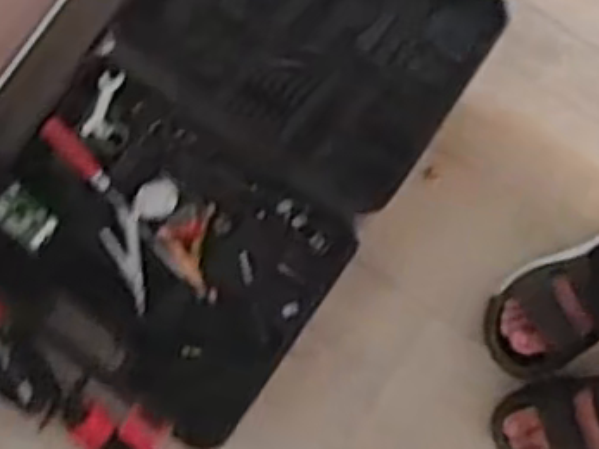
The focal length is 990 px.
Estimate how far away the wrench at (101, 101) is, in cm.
121.9
